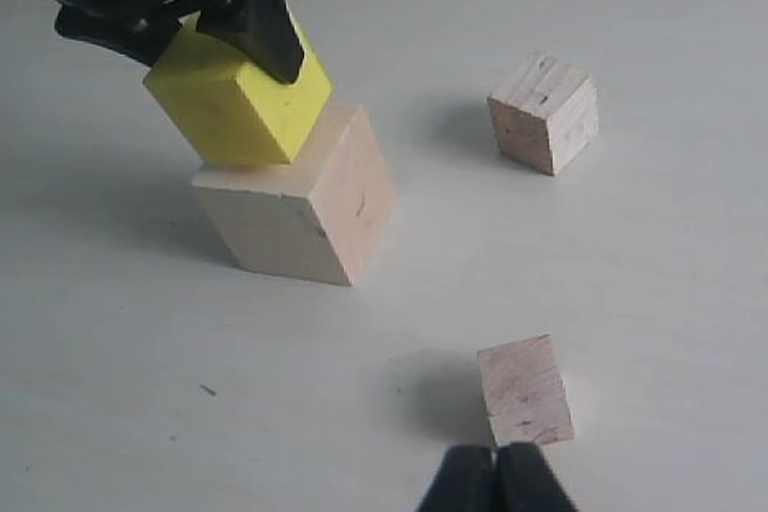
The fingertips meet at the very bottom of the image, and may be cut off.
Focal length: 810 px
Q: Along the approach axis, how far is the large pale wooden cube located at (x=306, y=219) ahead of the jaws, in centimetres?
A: 34.1 cm.
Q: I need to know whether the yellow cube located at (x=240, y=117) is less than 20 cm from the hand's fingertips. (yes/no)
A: No.
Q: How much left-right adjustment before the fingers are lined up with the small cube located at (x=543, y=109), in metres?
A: Right by 0.040 m.
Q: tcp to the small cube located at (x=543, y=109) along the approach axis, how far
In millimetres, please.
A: 400 mm.
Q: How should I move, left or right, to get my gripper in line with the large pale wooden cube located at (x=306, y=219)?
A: Left.
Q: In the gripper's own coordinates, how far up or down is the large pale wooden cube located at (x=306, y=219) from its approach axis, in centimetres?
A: Down by 5.5 cm.
